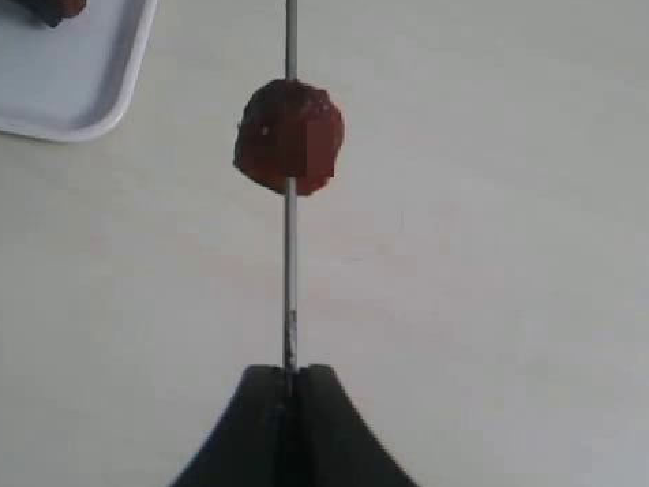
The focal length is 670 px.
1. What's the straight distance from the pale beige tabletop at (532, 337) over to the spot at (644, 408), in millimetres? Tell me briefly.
approx 64 mm
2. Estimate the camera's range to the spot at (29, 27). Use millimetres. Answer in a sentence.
The camera is 358 mm from the spot at (29, 27).
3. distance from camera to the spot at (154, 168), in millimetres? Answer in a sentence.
I'd estimate 349 mm.
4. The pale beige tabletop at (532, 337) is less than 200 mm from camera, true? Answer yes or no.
no
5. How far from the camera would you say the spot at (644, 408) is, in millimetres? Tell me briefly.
Approximately 354 mm.
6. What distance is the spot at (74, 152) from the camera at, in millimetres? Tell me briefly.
Roughly 345 mm.
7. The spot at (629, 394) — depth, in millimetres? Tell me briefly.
Maybe 355 mm.
